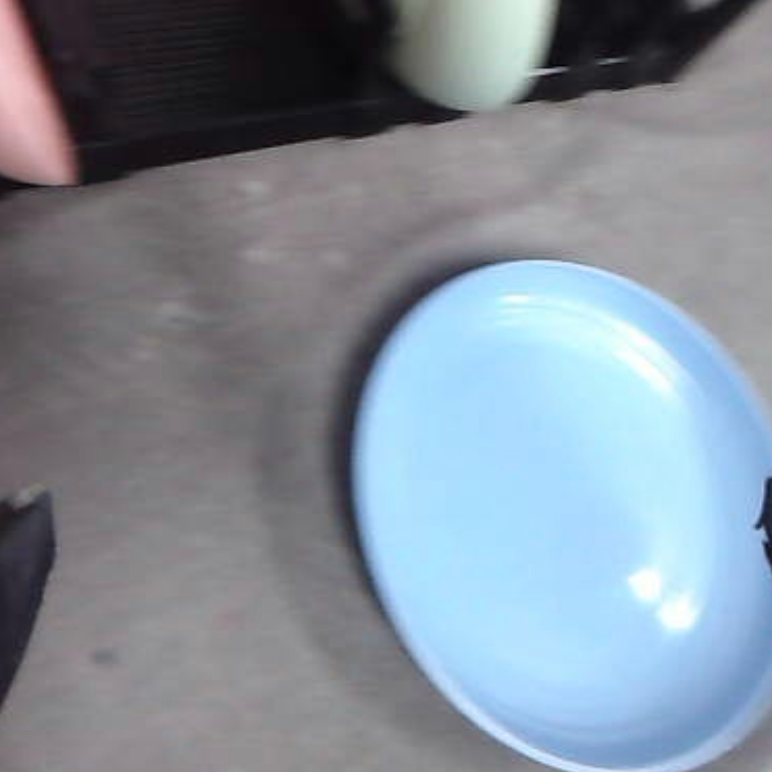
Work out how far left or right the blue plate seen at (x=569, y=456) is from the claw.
Right by 6.5 cm
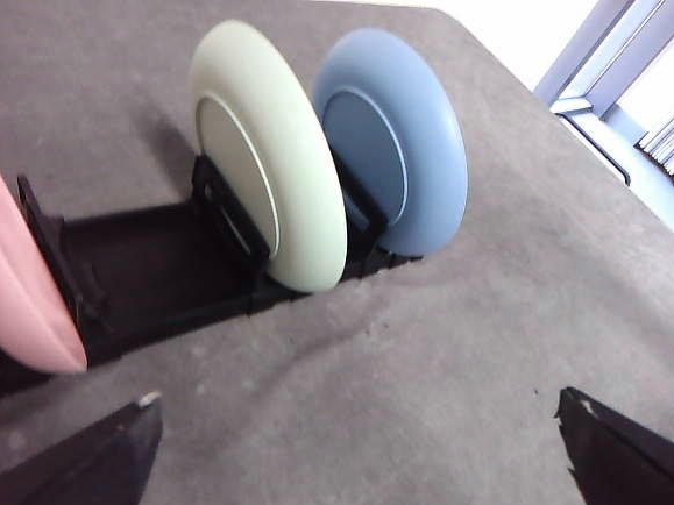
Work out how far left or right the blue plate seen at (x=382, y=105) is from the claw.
Right by 1.3 cm
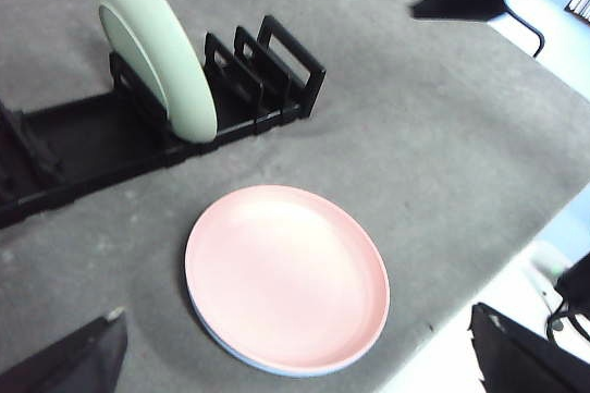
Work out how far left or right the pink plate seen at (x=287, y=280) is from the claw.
Left by 1.3 cm
